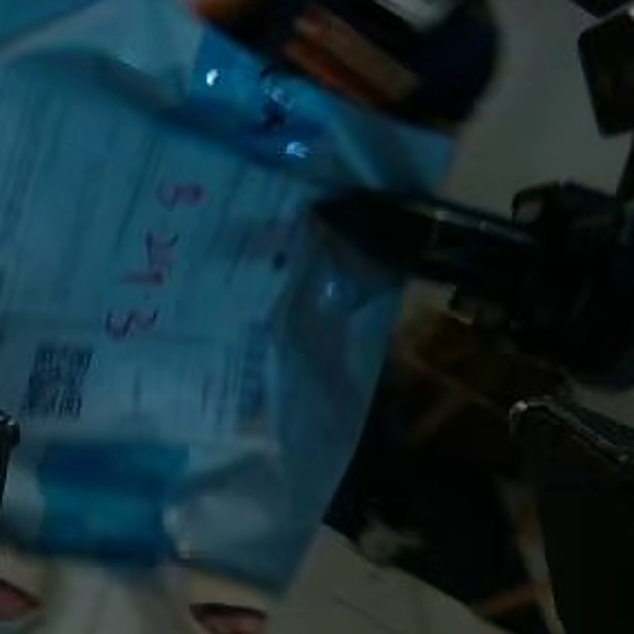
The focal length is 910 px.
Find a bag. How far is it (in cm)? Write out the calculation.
Location: (107, 263)
Edge pixels: (72, 552), (188, 13)
Span in the image = √((188 - 72)² + (552 - 13)²) = 551 px
Real span ≈ 15.6 cm
Depth = focal length × real span / span in the image = 910 × 15.6 / 551 = 25.8 cm
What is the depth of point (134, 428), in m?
0.271
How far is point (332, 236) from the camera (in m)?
0.283
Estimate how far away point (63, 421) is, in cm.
26.1
